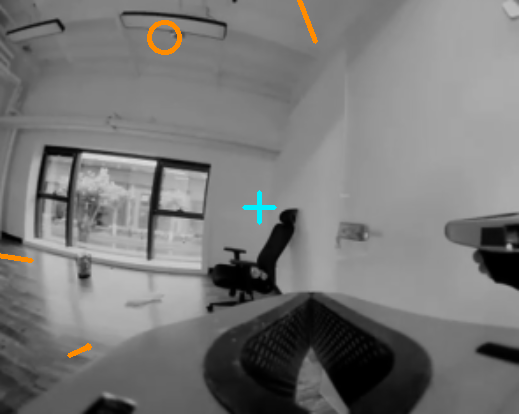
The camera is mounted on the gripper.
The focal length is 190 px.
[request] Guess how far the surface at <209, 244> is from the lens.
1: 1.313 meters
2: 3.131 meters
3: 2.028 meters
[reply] 2: 3.131 meters
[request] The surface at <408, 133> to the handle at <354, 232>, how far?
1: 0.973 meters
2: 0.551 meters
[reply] 2: 0.551 meters
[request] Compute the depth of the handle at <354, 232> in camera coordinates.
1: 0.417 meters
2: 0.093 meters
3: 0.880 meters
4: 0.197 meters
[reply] 3: 0.880 meters
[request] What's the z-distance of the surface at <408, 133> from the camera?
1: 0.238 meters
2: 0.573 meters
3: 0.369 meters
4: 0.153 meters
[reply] 2: 0.573 meters
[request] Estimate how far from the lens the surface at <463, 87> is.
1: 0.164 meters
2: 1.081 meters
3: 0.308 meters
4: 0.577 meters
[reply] 3: 0.308 meters
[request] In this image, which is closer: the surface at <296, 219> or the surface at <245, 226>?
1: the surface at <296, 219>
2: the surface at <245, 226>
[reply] 1: the surface at <296, 219>
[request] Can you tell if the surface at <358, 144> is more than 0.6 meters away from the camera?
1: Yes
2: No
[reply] 1: Yes
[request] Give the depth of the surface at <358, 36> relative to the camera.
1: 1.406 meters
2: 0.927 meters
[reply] 2: 0.927 meters
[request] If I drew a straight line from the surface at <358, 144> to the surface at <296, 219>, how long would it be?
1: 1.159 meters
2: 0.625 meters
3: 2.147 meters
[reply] 1: 1.159 meters
